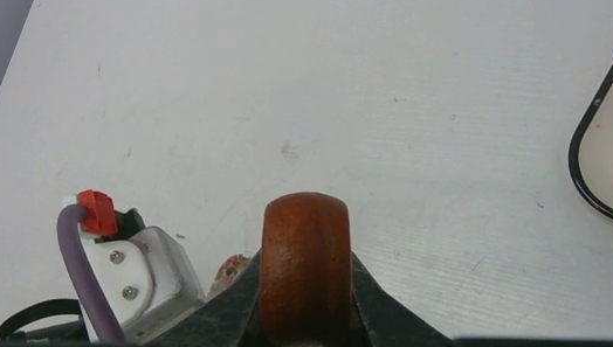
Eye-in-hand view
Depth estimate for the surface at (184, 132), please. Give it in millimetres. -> 511 mm
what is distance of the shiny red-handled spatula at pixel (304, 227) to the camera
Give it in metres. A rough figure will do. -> 0.09 m
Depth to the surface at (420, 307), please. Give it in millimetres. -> 351 mm
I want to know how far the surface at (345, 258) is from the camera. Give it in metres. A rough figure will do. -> 0.09 m
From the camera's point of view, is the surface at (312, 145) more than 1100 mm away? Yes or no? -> no
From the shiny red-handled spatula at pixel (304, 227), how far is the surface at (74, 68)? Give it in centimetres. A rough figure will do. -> 63 cm
